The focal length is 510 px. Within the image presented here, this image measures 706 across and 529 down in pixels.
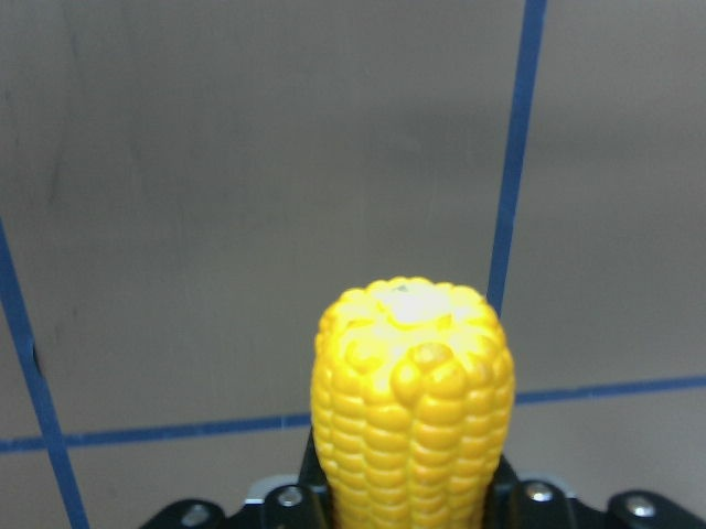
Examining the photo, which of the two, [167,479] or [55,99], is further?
[167,479]

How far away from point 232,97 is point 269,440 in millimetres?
184

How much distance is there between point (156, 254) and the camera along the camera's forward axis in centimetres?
23.5

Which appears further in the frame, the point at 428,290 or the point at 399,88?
the point at 399,88

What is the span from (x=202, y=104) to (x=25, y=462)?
213 millimetres

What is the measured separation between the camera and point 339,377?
0.108 m

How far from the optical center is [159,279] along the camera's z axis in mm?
241

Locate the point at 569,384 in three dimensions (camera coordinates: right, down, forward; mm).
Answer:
(126, 72, 304)

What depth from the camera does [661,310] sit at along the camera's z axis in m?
0.293

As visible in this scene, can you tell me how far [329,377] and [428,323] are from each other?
25 millimetres

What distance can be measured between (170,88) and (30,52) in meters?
0.052

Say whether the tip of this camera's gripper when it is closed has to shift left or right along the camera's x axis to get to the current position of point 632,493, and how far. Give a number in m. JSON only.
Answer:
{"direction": "right", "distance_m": 0.046}

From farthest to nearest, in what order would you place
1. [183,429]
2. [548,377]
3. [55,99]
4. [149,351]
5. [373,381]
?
[548,377] > [183,429] > [149,351] > [55,99] > [373,381]

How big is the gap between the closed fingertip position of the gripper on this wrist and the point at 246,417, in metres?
0.141

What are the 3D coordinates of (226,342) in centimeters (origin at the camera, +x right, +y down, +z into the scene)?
(-6.6, 4.0, 25.9)

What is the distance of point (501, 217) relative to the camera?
25.4 cm

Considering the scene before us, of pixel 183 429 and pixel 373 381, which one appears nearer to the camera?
pixel 373 381

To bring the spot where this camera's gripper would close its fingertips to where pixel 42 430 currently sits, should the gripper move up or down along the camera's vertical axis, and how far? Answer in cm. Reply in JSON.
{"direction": "down", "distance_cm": 2.8}

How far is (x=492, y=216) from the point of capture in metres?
0.253

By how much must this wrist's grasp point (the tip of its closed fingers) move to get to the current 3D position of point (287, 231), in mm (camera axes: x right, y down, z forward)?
(-45, -73, 80)

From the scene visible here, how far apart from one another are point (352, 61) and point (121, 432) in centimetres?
22.1

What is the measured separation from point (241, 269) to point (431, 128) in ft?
0.363

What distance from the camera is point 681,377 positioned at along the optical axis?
1.036 ft

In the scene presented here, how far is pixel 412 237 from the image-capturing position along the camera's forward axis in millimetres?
250

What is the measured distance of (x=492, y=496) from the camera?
0.117 metres

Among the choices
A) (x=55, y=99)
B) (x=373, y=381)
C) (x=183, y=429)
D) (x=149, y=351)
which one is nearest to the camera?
(x=373, y=381)

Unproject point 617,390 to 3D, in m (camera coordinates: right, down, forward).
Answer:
(0.159, 0.078, 0.312)
